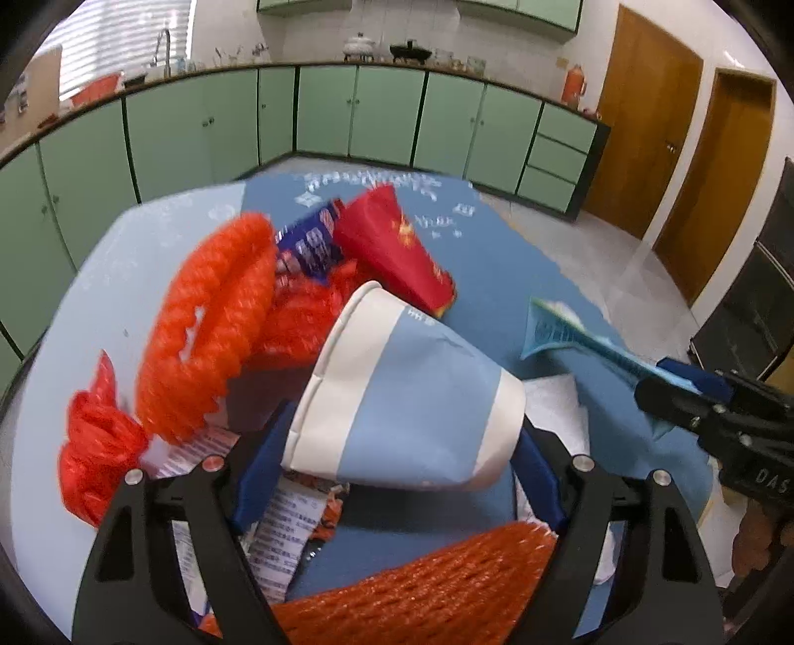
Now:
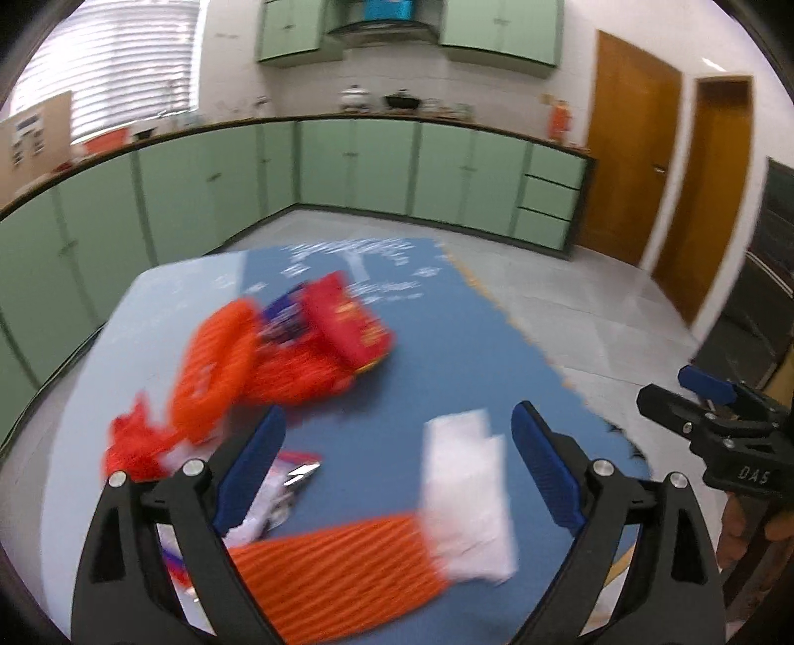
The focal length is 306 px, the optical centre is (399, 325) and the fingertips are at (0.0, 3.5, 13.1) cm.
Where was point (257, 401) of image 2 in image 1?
[275, 360]
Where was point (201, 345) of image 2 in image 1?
[195, 276]
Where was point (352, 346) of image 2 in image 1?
[420, 277]
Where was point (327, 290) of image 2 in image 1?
[382, 202]
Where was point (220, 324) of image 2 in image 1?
[223, 246]
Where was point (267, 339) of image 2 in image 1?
[285, 273]
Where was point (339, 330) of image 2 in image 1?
[400, 255]
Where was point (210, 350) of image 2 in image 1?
[209, 283]
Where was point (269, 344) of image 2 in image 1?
[290, 278]
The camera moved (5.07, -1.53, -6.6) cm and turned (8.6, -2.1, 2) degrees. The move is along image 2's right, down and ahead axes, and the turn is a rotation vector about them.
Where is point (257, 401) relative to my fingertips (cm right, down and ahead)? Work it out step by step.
Same point in image 1: (275, 360)
Lens distortion: too large to triangulate
Estimated depth: about 20.3 cm
Right of the camera: about -10.5 cm
Down from the camera: about 5.6 cm
From the fingertips = (right, down, depth) - fingertips = (-10.5, 5.6, 20.3) - (0.0, 3.5, 13.1) = (-10.5, 2.1, 7.2) cm
Between the fingers? no
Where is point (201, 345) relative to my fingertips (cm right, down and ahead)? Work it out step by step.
Same point in image 1: (195, 276)
Lens distortion: too large to triangulate
Estimated depth: about 16.6 cm
Right of the camera: about -12.8 cm
Down from the camera: about 1.3 cm
From the fingertips = (right, down, depth) - fingertips = (-12.8, 1.3, 16.6) - (0.0, 3.5, 13.1) = (-12.8, -2.2, 3.5) cm
Between the fingers? no
